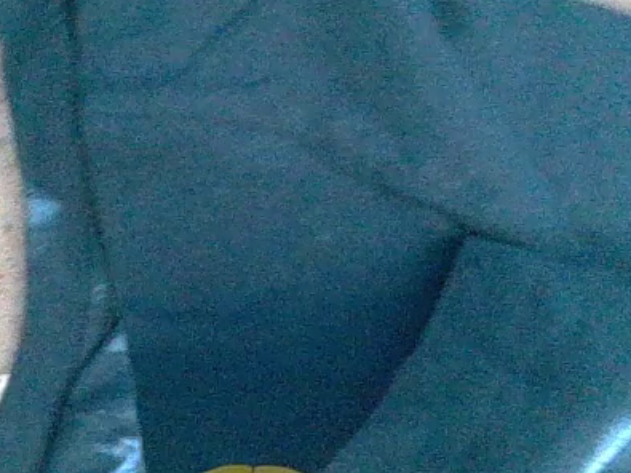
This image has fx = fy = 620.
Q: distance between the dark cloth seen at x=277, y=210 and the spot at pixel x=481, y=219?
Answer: 2.8 in.
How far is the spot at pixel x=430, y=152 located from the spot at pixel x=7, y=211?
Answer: 5.1 in.
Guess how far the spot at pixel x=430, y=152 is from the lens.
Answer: 8.0 in.
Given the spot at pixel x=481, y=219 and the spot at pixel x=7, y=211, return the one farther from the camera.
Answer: The spot at pixel x=481, y=219.
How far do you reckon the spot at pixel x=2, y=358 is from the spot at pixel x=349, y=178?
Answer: 4.7 in.
